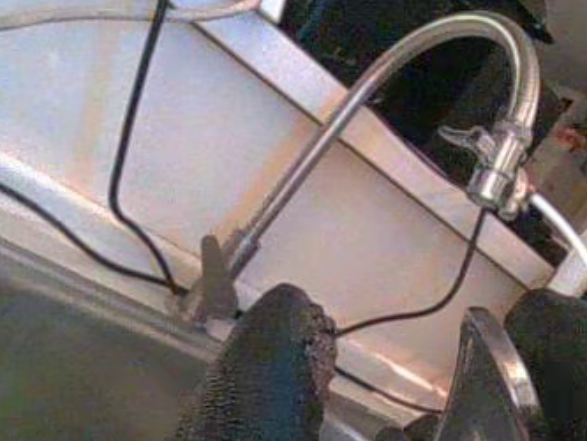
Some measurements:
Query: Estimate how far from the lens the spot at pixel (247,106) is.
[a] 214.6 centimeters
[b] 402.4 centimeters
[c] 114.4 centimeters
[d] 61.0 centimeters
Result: d
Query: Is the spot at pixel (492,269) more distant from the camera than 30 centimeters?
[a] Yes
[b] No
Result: a
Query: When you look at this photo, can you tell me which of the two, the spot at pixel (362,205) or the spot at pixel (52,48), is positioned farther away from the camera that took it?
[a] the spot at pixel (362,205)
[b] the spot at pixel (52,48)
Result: a
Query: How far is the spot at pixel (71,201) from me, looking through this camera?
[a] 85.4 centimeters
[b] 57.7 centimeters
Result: b
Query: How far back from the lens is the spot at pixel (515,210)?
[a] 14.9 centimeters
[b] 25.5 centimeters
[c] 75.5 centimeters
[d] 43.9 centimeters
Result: d
